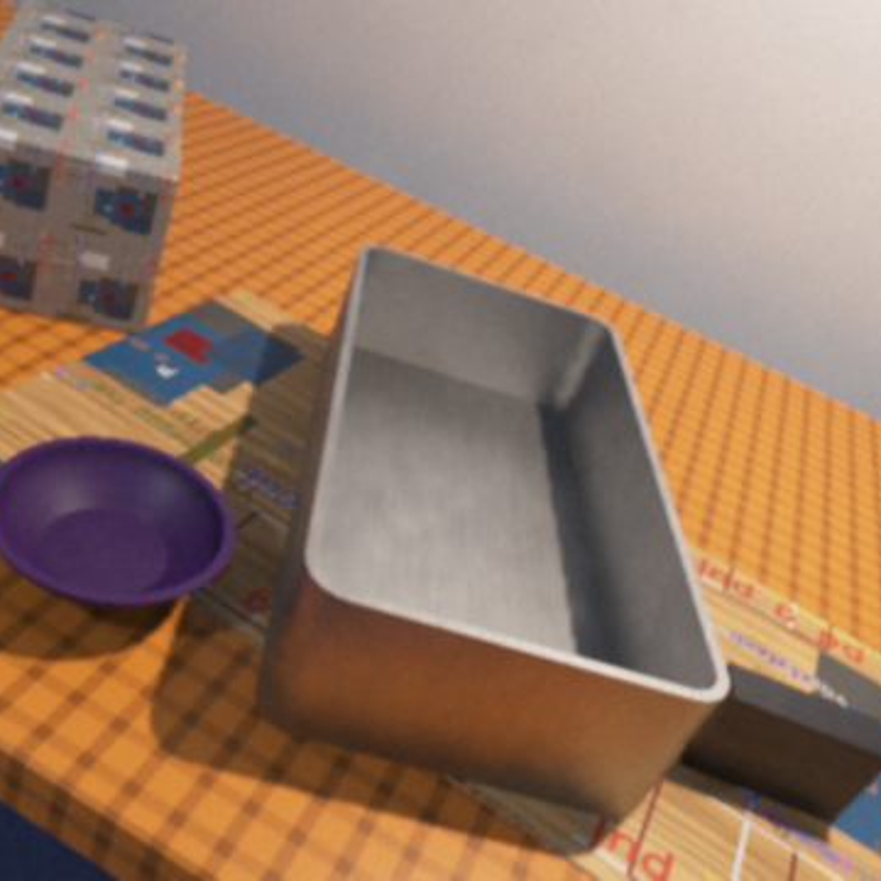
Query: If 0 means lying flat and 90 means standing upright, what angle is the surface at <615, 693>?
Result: 90°
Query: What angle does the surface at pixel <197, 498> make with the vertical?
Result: 37°
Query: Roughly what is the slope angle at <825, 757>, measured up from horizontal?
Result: 90°
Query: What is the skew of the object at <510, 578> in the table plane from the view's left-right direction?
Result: 90°
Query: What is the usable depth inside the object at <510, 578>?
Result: 0.063 m
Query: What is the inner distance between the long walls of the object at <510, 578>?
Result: 0.143 m
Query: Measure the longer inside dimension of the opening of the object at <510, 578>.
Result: 0.279 m
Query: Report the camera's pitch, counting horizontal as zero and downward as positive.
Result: 31°
